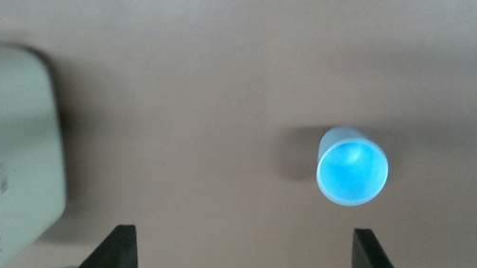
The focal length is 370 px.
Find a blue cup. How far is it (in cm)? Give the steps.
Position in the image: (352, 169)
Edges: (317, 166), (387, 166)
Span in pixels = 387 - 317 = 70 px
Real span ≈ 8.1 cm
Distance = focal length × real span / span in pixels = 370 × 8.1 / 70 = 42.8 cm
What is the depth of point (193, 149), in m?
0.49
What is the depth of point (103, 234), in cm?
53.3
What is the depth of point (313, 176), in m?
0.49
